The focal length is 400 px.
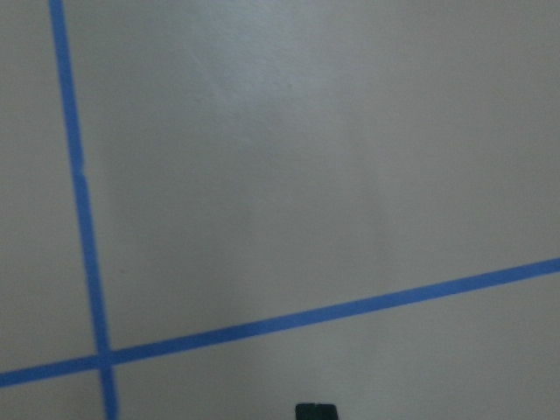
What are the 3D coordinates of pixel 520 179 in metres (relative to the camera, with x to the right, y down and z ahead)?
(0.177, -0.021, 0.298)

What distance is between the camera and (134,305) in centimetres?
28.5

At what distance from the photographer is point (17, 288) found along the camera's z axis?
283mm

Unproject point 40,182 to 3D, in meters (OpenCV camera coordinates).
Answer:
(-0.172, -0.019, 0.289)

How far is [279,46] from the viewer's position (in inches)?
11.85

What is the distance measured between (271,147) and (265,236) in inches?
2.57

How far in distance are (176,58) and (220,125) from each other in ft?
0.196

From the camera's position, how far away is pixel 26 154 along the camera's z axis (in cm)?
29.0

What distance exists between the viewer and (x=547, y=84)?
0.999ft

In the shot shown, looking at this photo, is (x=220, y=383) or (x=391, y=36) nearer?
(x=220, y=383)

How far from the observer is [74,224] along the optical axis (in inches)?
11.32

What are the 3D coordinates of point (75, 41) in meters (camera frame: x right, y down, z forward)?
(-0.151, -0.123, 0.296)

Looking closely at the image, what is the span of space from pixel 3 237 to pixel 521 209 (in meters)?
0.374

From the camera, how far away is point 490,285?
29.3 cm

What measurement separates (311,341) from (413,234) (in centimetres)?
10.6

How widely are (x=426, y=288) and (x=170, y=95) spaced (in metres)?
0.233

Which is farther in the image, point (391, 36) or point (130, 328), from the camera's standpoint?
point (391, 36)

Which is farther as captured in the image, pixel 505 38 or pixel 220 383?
pixel 505 38

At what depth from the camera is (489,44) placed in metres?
0.306

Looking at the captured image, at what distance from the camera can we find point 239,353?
285 millimetres
